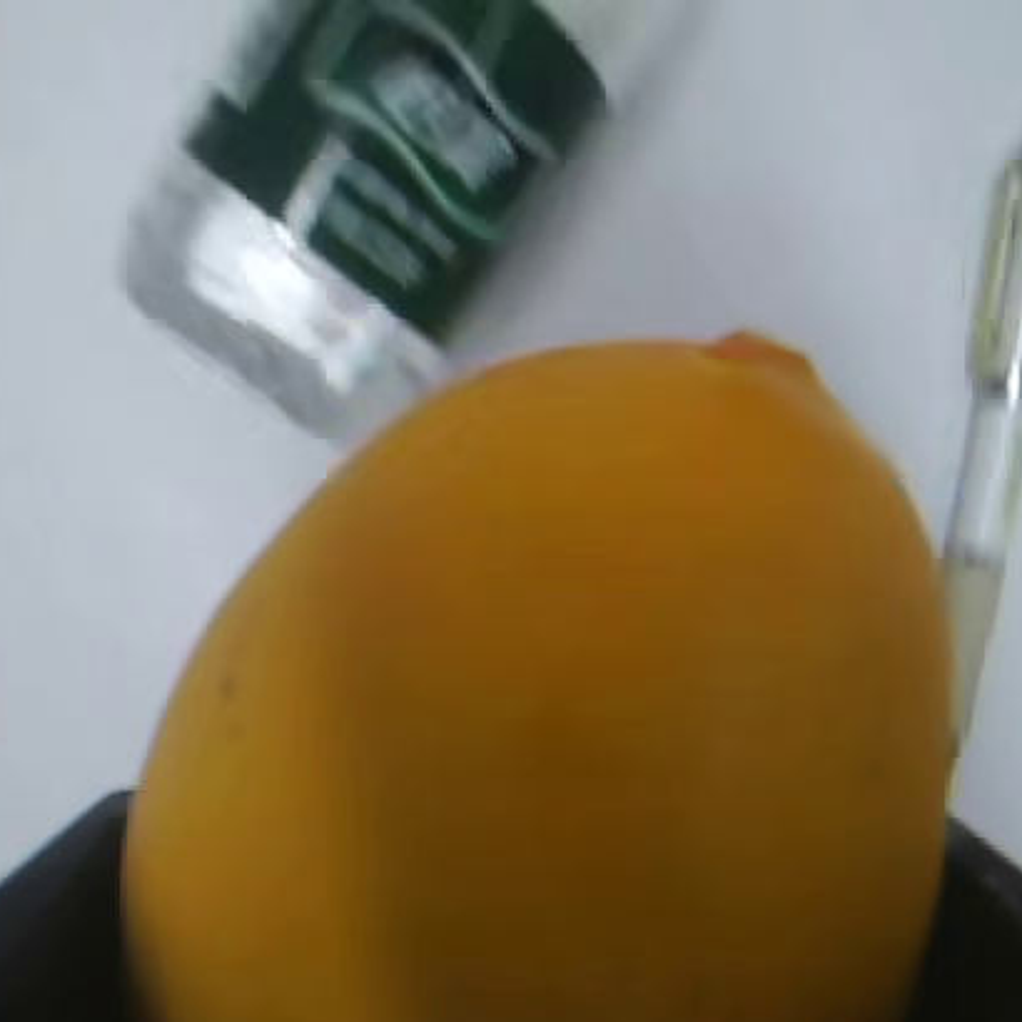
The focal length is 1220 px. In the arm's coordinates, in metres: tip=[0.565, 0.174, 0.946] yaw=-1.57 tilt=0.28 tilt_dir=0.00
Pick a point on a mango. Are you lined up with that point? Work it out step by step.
Mango: at (549, 776)
Where the gripper would land: (514, 915)
Offset right in the picture ≈ 0.001 m
Offset up in the picture ≈ 0.024 m
Picture right, in the arm's axes = (cos(yaw), sin(yaw)) = (cos(-1.57), sin(-1.57)) = (0.001, -1.000)
Picture up, in the arm's axes = (-sin(yaw), cos(yaw)) = (1.000, 0.001)
Move = offset right · picture right + offset up · picture up = 0.001 · (0.001, -1.000) + 0.024 · (1.000, 0.001) = (0.024, -0.001) m
New position = tip + move = (0.565, 0.174) + (0.024, -0.001) = (0.589, 0.173) m
Distance to move = √(0.024² + (-0.001)²) = 0.024 m
Lined up (within 0.02 m)? 0.024 ≥ 0.02, so no
